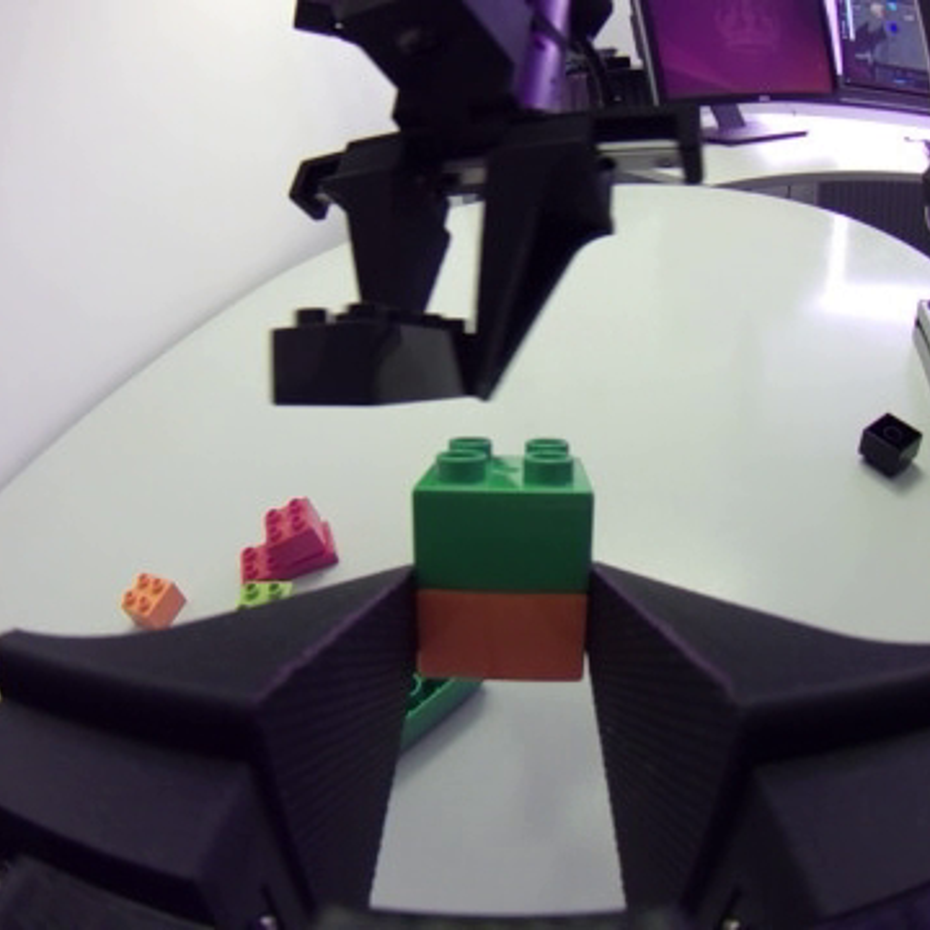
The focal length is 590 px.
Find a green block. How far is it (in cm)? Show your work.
Location: (505, 507)
Endpoints: (414, 515), (592, 515)
Span in pixels = 592 - 414 = 178 px
True span: about 3.1 cm
Depth = focal length * true span / span in pixels = 590 * 3.1 / 178 = 10.3 cm
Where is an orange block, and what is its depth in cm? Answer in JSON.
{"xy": [502, 634], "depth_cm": 10.3}
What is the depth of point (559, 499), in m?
0.099
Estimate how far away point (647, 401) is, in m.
0.422
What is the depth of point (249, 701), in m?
0.040
